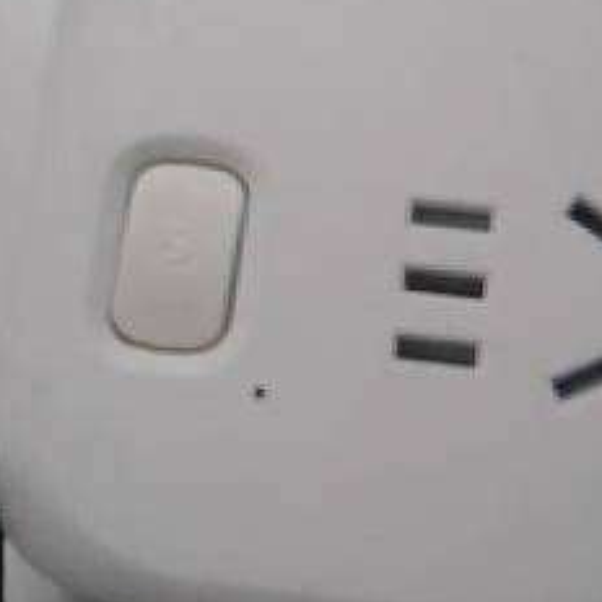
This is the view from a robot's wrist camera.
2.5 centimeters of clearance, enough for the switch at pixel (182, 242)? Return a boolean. true
